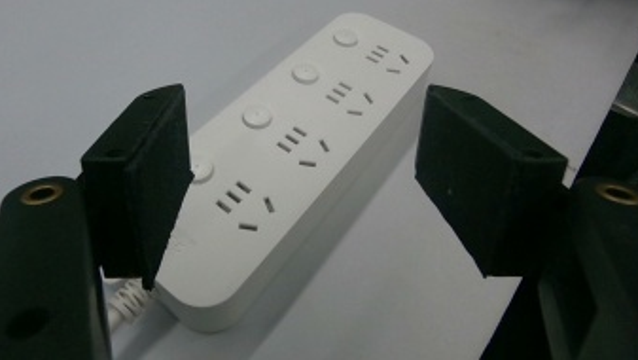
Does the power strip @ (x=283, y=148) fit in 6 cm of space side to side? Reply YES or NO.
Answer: NO
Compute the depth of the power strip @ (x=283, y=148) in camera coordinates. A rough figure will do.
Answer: around 20 cm
